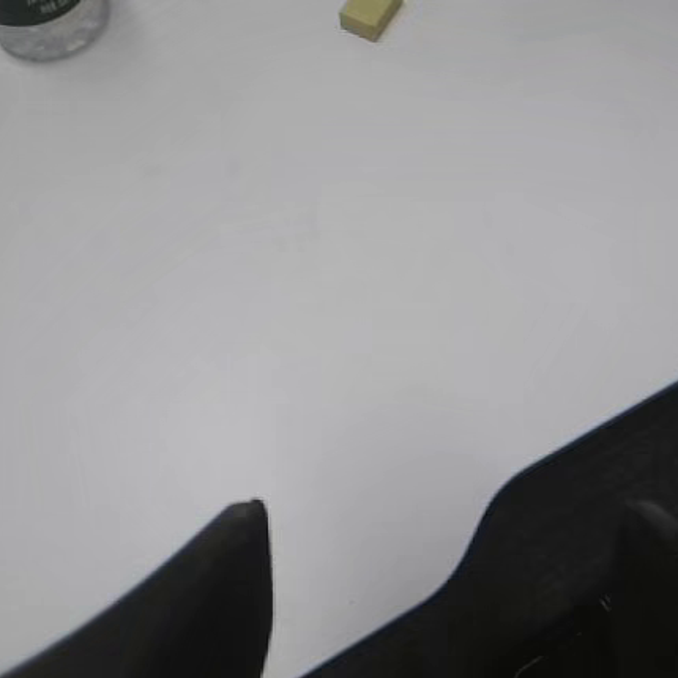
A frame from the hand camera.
Relative to where the gripper currently aims, the bottle at x=35, y=30 lies 19.1 cm to the left and 8.1 cm up.
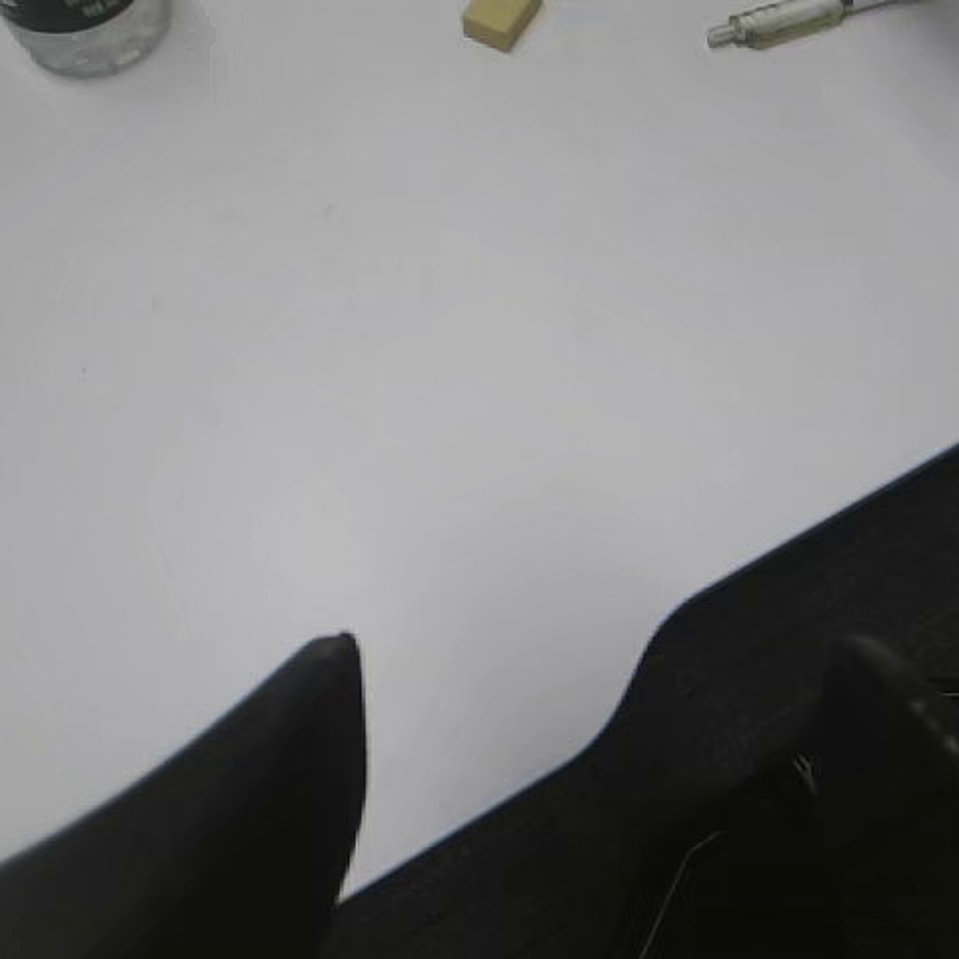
Relative to where the gripper currently aims, the bottle at x=76, y=38 lies 19.1 cm to the left and 8.1 cm up.
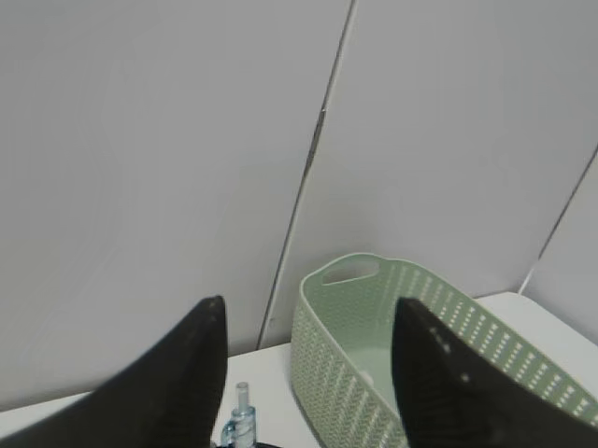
Relative to where the gripper currently aims, the bottle at x=239, y=429 lies 2.8 cm to the left and 8.7 cm down.
